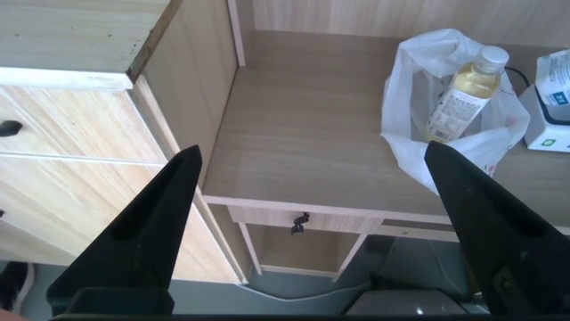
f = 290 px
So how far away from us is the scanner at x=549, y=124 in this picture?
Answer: 51.0 cm
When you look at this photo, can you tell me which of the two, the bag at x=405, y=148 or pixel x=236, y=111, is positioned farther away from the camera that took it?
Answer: pixel x=236, y=111
